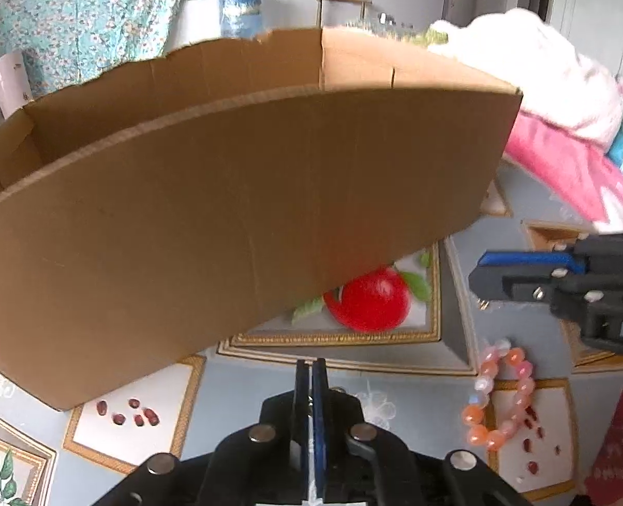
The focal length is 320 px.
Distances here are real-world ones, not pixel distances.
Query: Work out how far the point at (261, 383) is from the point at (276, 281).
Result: 4.8 centimetres.
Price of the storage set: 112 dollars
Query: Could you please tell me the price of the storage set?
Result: The storage set costs 112 dollars.
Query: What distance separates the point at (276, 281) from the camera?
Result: 14.0 centimetres.
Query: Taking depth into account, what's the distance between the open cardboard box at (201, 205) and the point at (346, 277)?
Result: 9.9 centimetres.
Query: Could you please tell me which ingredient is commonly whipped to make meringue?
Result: Egg whites
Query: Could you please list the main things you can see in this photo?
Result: The photo shows a cardboard box, a beaded bracelet, black gripper parts, a patterned table covering, a flowered cloth, and some pink and white fabric.
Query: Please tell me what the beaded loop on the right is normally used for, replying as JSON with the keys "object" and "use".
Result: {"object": "beaded bracelet", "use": "worn around the wrist as jewellery"}
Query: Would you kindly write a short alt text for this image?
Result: A robot's black gripper reaches over a patterned table covering with an open cardboard box and a beaded bracelet on it.
